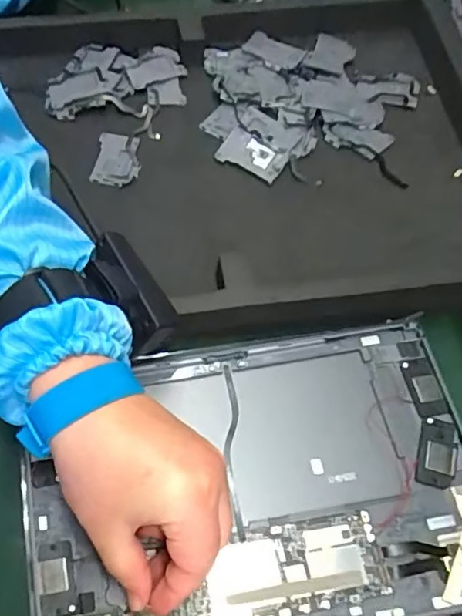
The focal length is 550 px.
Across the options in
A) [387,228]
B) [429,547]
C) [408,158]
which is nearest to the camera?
[429,547]

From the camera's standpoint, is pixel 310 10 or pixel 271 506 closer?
pixel 271 506

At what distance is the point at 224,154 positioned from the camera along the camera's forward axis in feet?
1.436

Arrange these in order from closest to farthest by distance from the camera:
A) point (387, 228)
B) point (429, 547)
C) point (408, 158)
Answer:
point (429, 547) → point (387, 228) → point (408, 158)

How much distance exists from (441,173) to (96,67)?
281 millimetres

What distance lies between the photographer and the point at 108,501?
0.232 metres

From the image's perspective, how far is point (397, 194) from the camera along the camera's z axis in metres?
0.432

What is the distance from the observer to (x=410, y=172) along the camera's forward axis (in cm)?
45.2

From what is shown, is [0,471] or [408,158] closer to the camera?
[0,471]

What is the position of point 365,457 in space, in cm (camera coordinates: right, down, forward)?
(7.6, 8.9, 32.7)

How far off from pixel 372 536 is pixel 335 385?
9.0 cm

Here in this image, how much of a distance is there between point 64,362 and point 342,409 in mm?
175

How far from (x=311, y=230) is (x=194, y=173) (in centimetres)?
9.9

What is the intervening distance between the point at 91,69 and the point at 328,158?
203 millimetres

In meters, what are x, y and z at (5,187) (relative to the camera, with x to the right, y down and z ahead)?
(-0.117, -0.060, 0.280)

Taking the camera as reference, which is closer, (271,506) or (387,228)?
(271,506)

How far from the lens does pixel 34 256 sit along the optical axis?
27.3 cm

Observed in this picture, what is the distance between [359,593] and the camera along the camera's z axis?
11.30 inches

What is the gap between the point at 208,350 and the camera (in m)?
0.346

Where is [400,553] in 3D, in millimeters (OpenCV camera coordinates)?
(90, 134, 299)

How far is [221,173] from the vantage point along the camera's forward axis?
1.429 feet

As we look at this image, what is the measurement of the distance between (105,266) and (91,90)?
0.209 meters

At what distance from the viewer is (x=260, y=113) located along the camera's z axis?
45.5 cm
